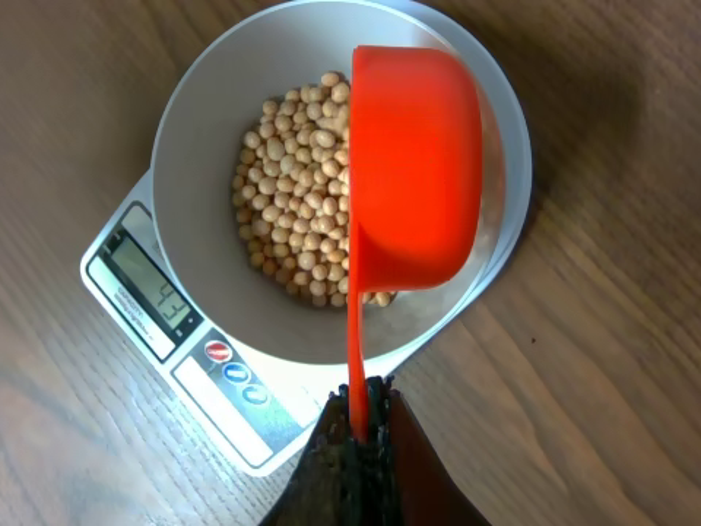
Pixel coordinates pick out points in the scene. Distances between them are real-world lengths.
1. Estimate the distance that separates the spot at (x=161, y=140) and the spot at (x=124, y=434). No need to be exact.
Around 193 millimetres
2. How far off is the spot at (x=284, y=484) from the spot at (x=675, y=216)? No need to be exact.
Around 233 millimetres
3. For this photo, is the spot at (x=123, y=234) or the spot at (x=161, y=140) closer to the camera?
The spot at (x=161, y=140)
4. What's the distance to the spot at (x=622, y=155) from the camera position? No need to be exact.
Around 209 millimetres
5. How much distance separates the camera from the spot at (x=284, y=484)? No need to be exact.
Around 257 millimetres
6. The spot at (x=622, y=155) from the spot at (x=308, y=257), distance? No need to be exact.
Around 147 millimetres
